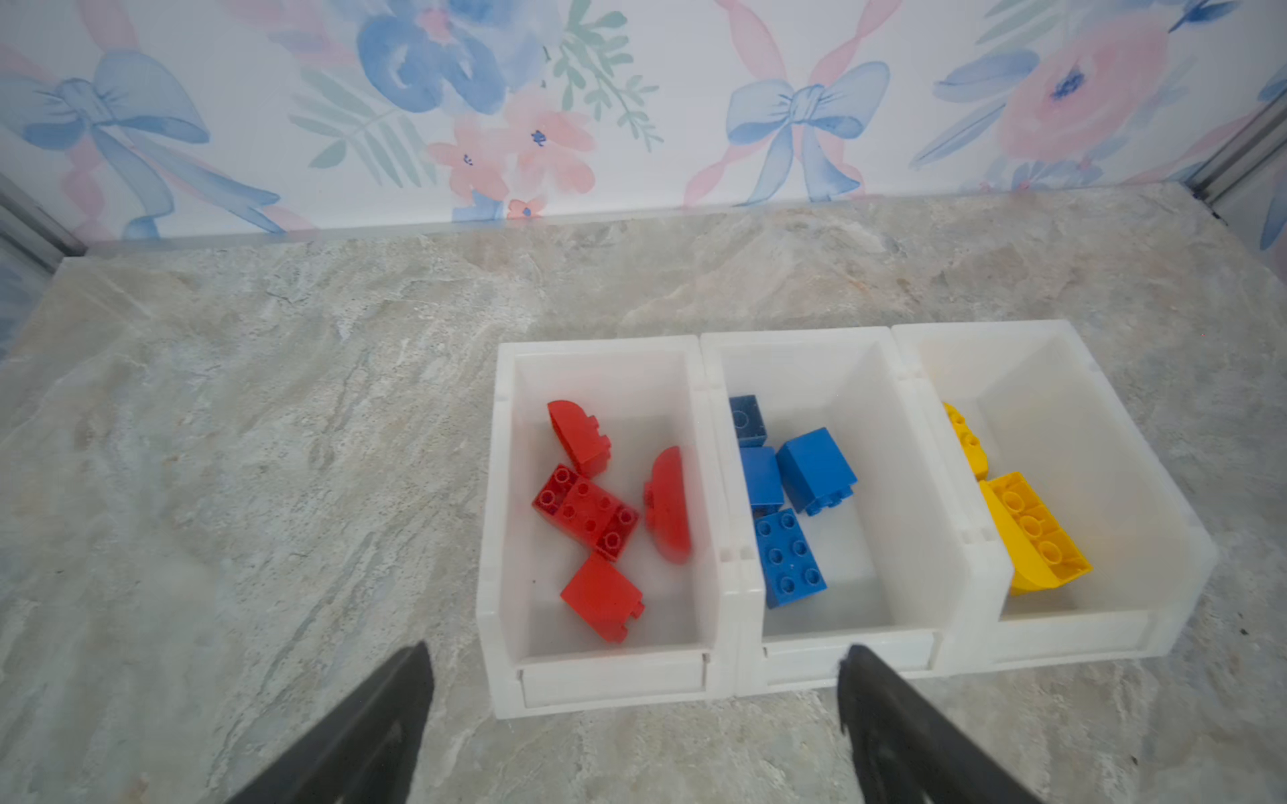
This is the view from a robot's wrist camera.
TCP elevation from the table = 19.0 cm
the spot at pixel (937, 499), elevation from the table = 7.9 cm
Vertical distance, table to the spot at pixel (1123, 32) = 11.9 cm
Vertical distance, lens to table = 29.7 cm
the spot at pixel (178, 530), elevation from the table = 0.0 cm
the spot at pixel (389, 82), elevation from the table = 10.2 cm
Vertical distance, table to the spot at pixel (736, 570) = 8.0 cm
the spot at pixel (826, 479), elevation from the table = 3.4 cm
